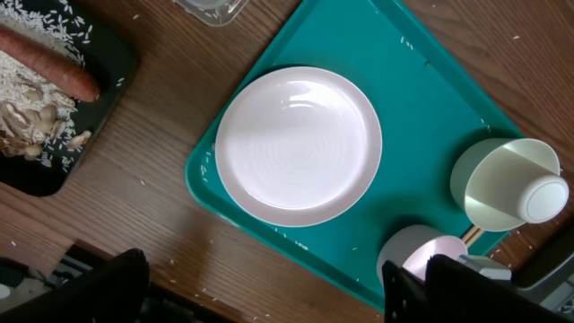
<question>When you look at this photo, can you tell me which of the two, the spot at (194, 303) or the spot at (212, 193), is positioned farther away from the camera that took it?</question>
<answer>the spot at (194, 303)</answer>
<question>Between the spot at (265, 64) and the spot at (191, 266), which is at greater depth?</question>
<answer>the spot at (191, 266)</answer>
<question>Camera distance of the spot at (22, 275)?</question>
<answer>353 mm</answer>
